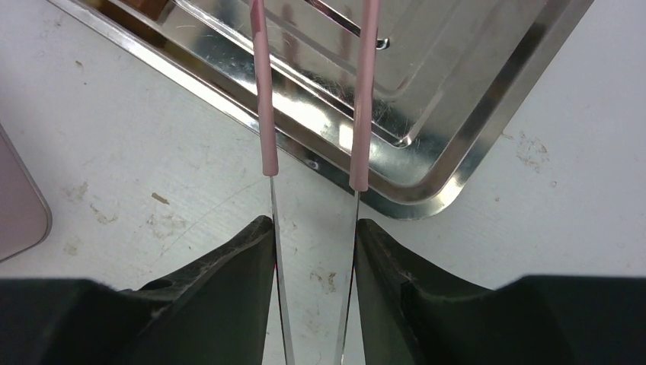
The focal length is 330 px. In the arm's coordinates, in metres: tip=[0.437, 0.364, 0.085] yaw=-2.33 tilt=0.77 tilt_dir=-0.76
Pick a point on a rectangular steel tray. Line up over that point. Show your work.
Rectangular steel tray: pixel (467, 51)
Spot straight below the gripper: (315, 198)
Gap right in the image ~ 0.096 m
Gap up in the image ~ 0.095 m
Image right, in the arm's axes = (cos(yaw), sin(yaw)) = (cos(-2.33), sin(-2.33)) = (-0.688, -0.725)
Image up, in the arm's axes = (-sin(yaw), cos(yaw)) = (0.725, -0.688)
Move = gap right * image right + gap up * image up = 0.096 * (-0.688, -0.725) + 0.095 * (0.725, -0.688) = (0.003, -0.135) m
Goal = tip + move = (0.437, 0.364) + (0.003, -0.135) = (0.440, 0.229) m
Distance to move = sqrt(0.003**2 + (-0.135)**2) = 0.135 m
Lined up already (within 0.02 m)? 0.135 >= 0.02, so no
